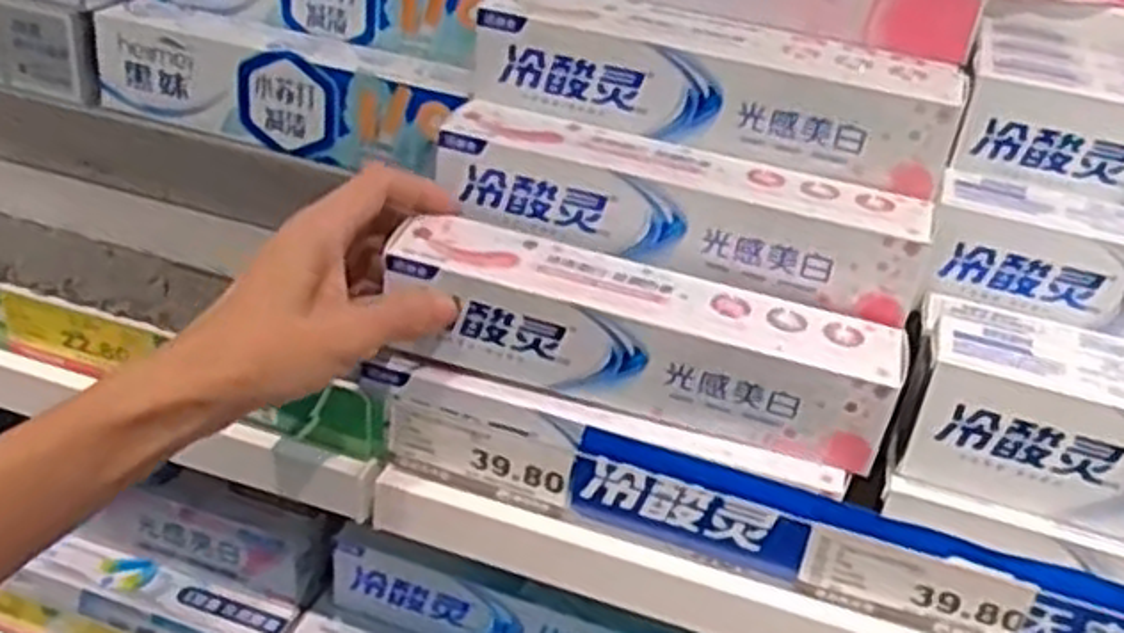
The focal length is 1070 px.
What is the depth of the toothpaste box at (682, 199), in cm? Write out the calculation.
Edge pixels: (438, 144), (926, 268)
Real size ≈ 23.8 cm
Size in the image = √((926 - 438)² + (268 - 144)²) = 504 px
Distance = focal length × real size / size in the image = 1070 × 23.8 / 504 = 50.5 cm
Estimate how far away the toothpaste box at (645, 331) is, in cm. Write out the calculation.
Edge pixels: (384, 273), (894, 406)
Real size ≈ 23.6 cm
Size in the image = √((894 - 384)² + (406 - 273)²) = 527 px
Distance = focal length × real size / size in the image = 1070 × 23.6 / 527 = 47.9 cm
